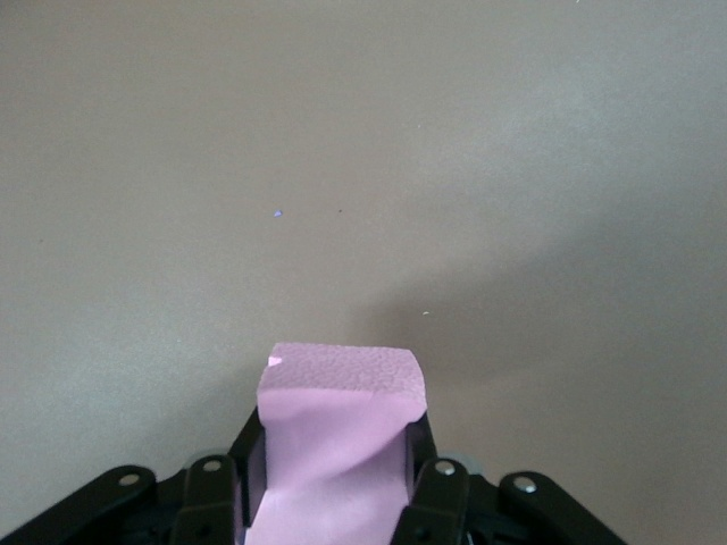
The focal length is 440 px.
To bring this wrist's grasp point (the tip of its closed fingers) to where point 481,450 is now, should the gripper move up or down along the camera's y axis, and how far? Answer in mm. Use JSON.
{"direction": "down", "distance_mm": 52}

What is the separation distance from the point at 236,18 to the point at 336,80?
0.248 feet

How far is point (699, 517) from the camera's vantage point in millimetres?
292

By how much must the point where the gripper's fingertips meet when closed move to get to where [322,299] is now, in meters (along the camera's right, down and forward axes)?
(-0.019, -0.048, 0.121)

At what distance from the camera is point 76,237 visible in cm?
28.1

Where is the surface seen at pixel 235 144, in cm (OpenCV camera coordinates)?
(-8.5, -8.5, 28.3)

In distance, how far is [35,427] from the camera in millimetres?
283

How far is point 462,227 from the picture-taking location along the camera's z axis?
0.29 m

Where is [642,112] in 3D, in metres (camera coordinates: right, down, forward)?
(0.182, -0.109, 0.288)

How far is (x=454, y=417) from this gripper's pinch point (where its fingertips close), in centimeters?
14.4

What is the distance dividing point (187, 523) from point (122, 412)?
0.24m

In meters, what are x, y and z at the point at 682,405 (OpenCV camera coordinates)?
(0.210, 0.086, 0.291)

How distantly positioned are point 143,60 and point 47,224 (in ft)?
0.40

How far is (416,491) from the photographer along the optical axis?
0.344ft

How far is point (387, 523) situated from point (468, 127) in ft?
0.78

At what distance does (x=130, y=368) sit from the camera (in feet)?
0.93

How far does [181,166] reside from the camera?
0.28 meters

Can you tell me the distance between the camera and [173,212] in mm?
282

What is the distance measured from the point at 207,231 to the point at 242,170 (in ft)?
0.15

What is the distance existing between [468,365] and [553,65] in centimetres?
20.5

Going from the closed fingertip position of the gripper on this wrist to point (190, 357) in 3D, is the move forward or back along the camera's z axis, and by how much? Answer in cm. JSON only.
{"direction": "forward", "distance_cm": 12.0}

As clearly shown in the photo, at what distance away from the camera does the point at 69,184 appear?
281 millimetres
